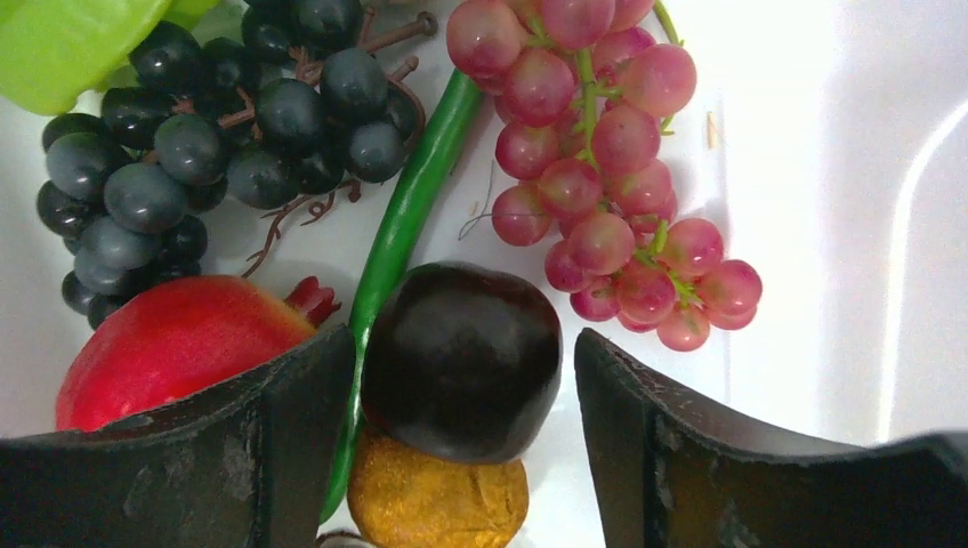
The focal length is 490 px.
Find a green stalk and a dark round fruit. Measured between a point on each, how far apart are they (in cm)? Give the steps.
Green stalk: at (432, 160), depth: about 15.5 cm
Dark round fruit: at (461, 377), depth: about 13.3 cm
Offset across the image: about 6.4 cm
Depth offset = 15.5 - 13.3 = 2.2 cm
Total distance = sqrt(offset across the image^2 + depth offset^2) = sqrt(6.4^2 + 2.2^2) = 6.8 cm
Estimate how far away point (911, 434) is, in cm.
20.5
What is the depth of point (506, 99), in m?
0.128
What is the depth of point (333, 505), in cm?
16.2
